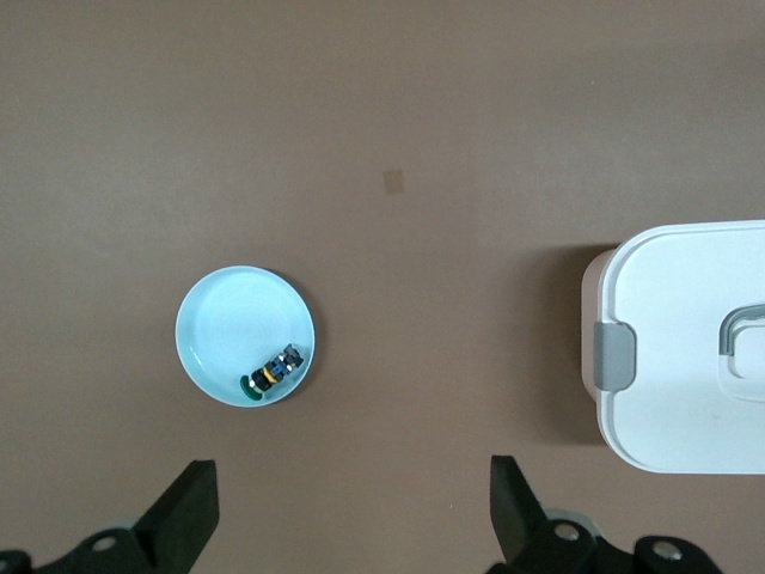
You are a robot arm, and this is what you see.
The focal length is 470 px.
**Width across the light blue plate at (243, 313), please. Round it. Spell it out.**
Seven inches.

**What distance is the light blue plate at (243, 313) from the camera at? Round it. Spell it out.**
Twenty-four inches.

